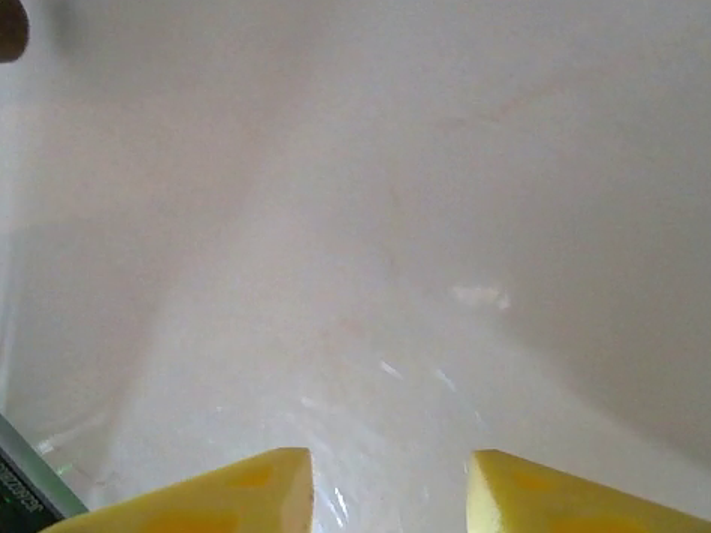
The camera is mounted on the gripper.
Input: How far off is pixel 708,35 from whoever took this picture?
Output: 3.0 in
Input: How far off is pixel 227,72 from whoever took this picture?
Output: 5.3 in
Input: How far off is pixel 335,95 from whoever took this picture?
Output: 4.6 in
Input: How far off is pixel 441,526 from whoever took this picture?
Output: 5.2 in
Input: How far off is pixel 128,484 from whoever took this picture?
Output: 9.1 in
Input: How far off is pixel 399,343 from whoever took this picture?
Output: 4.9 in
